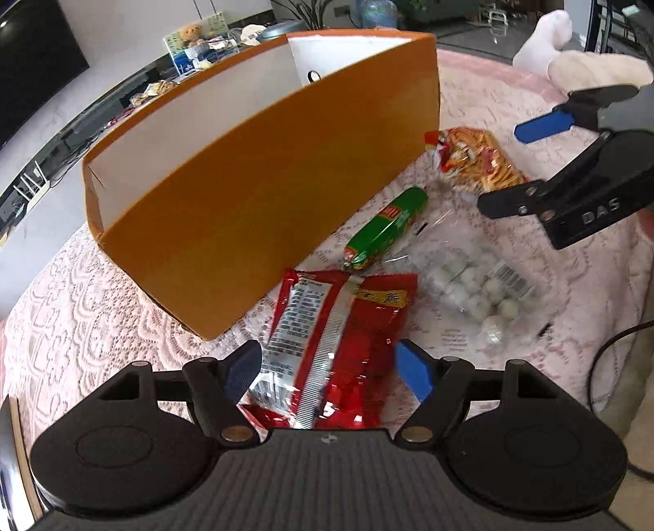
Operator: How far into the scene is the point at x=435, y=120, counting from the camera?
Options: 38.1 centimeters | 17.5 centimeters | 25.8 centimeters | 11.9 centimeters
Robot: 25.8 centimeters
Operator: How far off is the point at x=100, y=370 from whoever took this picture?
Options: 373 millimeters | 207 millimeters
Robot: 207 millimeters
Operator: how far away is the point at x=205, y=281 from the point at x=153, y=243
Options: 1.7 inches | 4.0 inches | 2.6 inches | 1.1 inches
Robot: 1.7 inches
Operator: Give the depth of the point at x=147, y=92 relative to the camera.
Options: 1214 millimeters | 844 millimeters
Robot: 1214 millimeters
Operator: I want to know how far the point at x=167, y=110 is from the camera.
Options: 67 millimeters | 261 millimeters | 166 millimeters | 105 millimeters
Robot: 261 millimeters
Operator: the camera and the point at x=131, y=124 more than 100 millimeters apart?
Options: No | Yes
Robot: Yes
